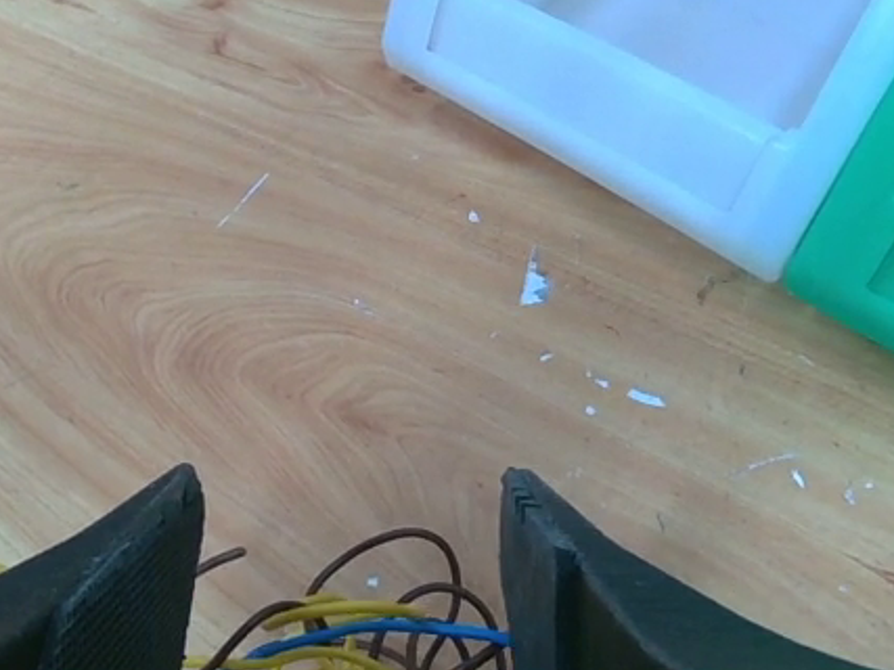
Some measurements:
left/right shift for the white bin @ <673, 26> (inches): right: 3.4
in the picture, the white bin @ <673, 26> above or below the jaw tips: above
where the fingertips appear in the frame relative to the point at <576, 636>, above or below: above
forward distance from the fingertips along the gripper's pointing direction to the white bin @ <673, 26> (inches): 6.4
